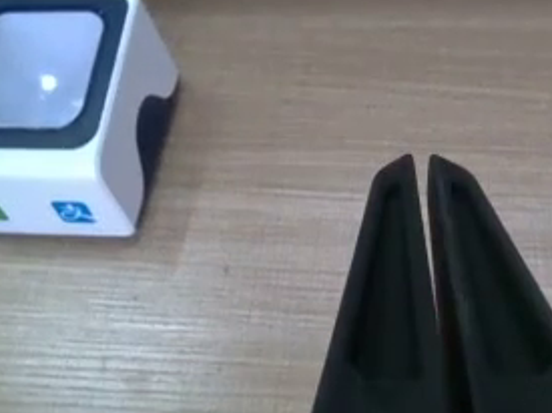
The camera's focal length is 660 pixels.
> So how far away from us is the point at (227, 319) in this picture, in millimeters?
I'd estimate 321mm.
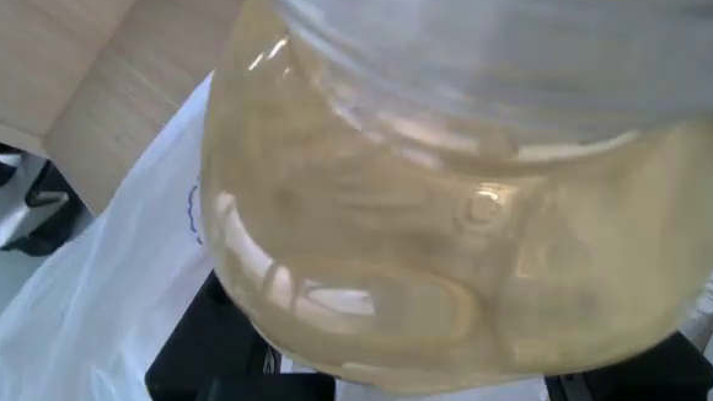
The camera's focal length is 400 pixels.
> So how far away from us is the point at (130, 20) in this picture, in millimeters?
I'd estimate 459mm.
